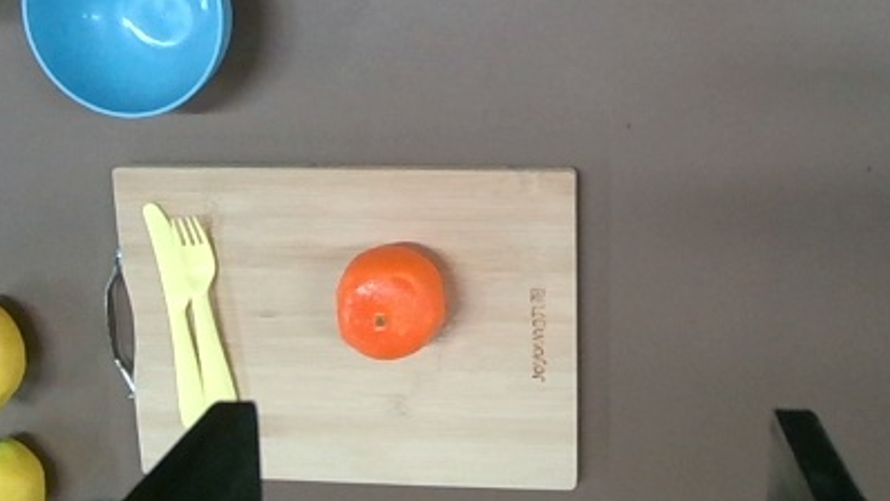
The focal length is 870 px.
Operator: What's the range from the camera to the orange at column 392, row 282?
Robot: 56.4 cm
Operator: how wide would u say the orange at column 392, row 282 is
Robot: 6.8 cm
